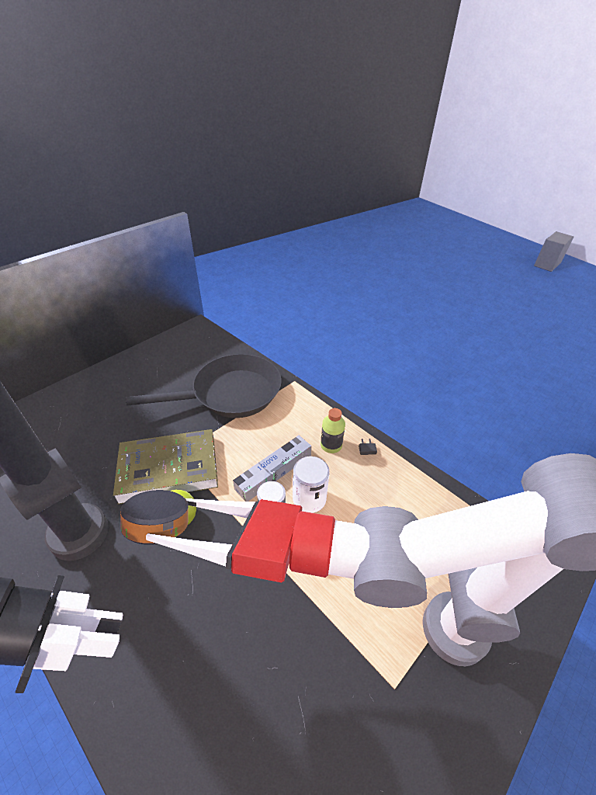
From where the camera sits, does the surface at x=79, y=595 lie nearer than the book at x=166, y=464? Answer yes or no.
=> Yes
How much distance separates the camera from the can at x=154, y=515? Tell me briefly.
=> The camera depth at the can at x=154, y=515 is 50.9 cm.
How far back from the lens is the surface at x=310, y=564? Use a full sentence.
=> The camera is separated from the surface at x=310, y=564 by 47.9 cm.
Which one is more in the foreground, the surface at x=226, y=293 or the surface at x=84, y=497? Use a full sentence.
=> Of the surface at x=226, y=293 and the surface at x=84, y=497, the one in front from the camera's view is the surface at x=84, y=497.
